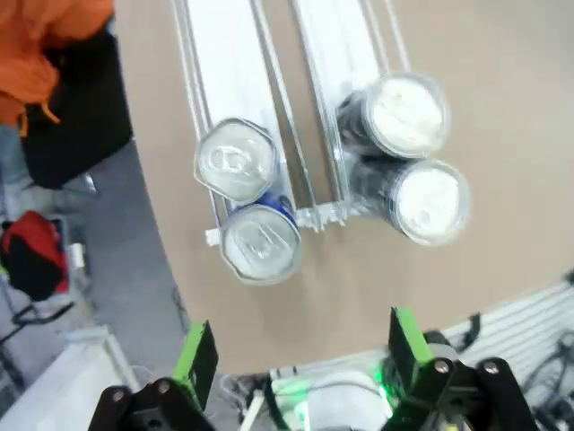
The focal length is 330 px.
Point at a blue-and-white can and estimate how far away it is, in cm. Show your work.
Location: (260, 242)
Edge pixels: (243, 206), (285, 279)
Apparent size = √((285 - 243)² + (279 - 206)²) = 84 px
Actual size ≈ 5.4 cm
Distance = focal length × actual size / apparent size = 330 × 5.4 / 84 = 21.2 cm
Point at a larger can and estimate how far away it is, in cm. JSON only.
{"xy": [421, 197], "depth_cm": 19.6}
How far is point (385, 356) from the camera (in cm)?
52.7
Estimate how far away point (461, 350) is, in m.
0.536
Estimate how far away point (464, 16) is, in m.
0.302
